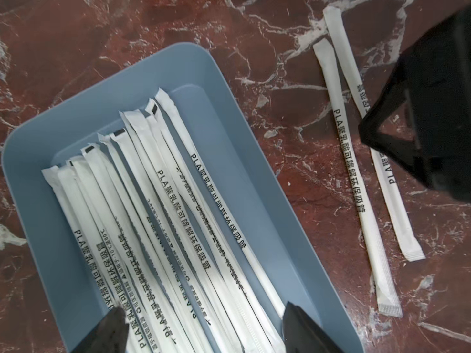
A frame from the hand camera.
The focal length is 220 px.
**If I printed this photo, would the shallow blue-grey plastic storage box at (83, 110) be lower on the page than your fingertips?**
no

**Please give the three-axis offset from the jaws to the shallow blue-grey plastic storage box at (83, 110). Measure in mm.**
left: 105 mm, then up: 62 mm, then forward: 135 mm

